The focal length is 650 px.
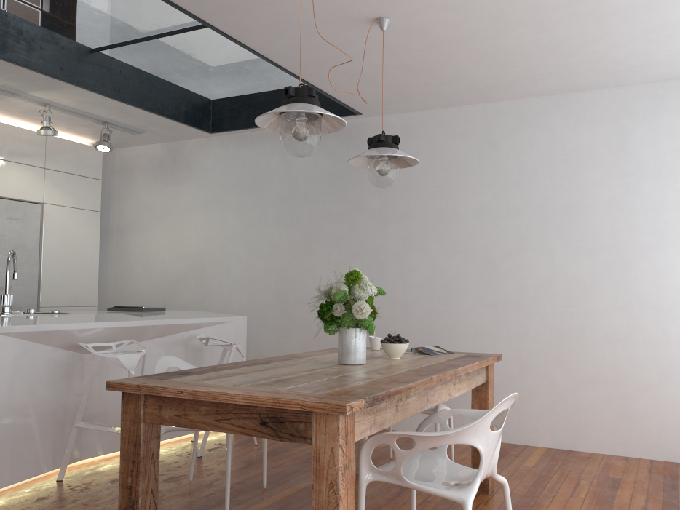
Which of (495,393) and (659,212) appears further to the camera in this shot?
(495,393)

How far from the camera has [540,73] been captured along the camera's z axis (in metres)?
4.18

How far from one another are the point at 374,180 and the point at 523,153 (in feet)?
6.04

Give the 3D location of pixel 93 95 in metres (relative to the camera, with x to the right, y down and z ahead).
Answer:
(-1.83, -1.18, 4.83)

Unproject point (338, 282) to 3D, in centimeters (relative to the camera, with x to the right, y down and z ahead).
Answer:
(0, 13, 299)

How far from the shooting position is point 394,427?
5028 millimetres

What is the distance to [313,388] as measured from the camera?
7.14 ft

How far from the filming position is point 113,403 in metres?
4.03

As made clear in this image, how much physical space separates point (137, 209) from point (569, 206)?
4089 millimetres

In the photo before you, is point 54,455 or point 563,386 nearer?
point 54,455

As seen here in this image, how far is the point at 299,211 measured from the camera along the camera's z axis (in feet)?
18.2

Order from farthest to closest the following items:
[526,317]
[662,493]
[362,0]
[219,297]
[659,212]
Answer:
[219,297]
[526,317]
[659,212]
[662,493]
[362,0]

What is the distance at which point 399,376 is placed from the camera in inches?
99.6

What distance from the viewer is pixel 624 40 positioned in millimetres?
3628

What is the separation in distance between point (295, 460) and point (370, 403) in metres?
2.25

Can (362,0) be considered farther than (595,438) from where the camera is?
No

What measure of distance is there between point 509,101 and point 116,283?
4.15 metres

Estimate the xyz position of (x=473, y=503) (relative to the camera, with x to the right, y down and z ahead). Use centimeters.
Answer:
(68, 126, 326)

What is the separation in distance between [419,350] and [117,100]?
10.0 ft

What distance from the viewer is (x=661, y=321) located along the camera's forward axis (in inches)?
166

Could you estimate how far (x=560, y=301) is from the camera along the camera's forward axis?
4.51 m

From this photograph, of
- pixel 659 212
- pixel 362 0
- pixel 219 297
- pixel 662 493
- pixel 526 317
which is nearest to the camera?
pixel 362 0

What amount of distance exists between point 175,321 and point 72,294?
207 centimetres
